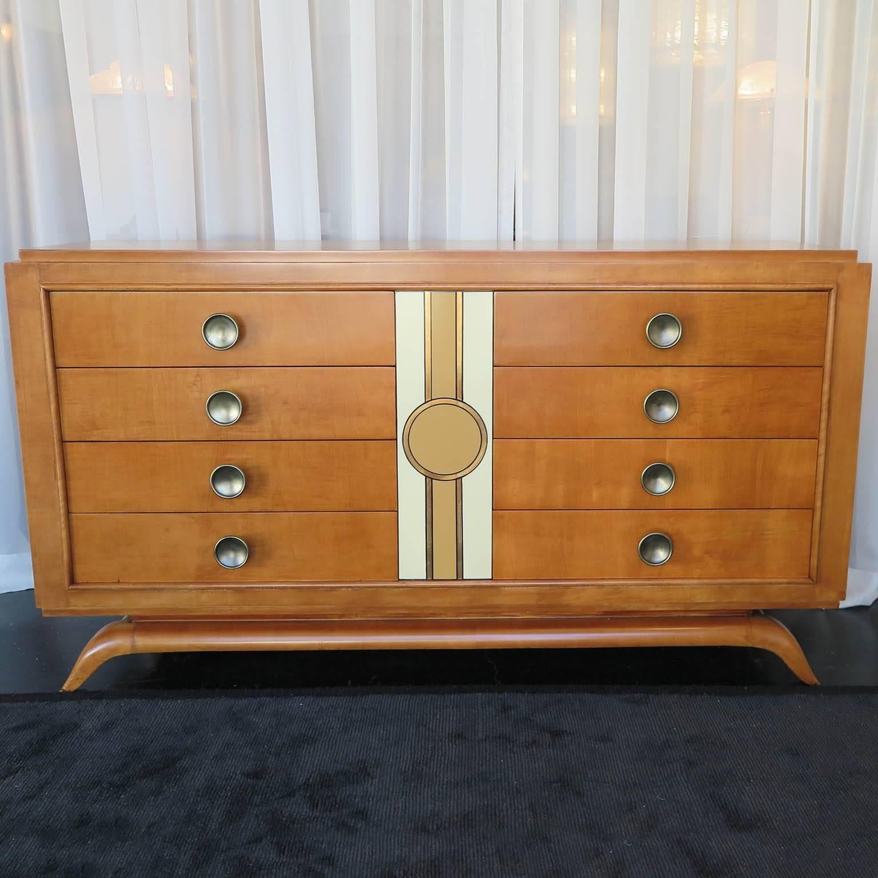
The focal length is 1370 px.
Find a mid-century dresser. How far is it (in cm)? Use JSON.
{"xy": [436, 441], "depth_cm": 273.9}
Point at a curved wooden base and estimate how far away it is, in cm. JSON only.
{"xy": [426, 635], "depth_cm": 283.0}
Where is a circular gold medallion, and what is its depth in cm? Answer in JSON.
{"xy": [444, 439], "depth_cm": 273.8}
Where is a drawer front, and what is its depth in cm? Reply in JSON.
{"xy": [250, 312], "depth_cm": 268.4}
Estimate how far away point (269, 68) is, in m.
3.241
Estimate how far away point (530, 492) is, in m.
2.769
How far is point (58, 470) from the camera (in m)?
2.728
